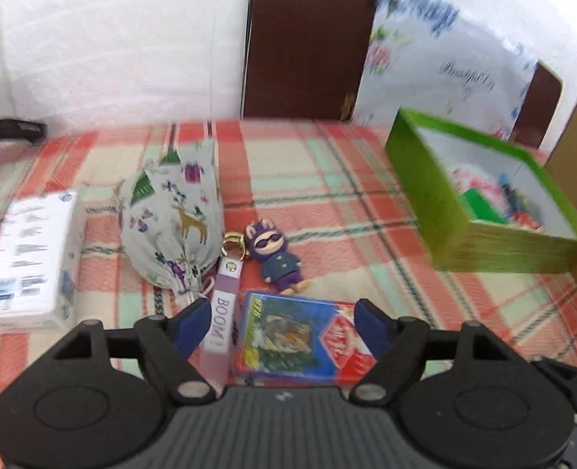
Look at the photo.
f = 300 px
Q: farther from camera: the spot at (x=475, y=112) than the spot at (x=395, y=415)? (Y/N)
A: Y
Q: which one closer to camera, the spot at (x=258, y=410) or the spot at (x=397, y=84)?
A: spot at (x=258, y=410)
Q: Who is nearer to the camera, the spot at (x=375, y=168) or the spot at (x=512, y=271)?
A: spot at (x=512, y=271)
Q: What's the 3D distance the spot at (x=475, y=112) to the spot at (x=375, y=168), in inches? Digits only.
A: 13.9
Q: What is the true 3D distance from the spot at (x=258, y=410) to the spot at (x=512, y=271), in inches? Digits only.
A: 13.0
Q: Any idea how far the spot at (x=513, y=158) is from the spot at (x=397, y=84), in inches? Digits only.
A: 9.1
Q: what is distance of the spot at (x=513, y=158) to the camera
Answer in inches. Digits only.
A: 15.1
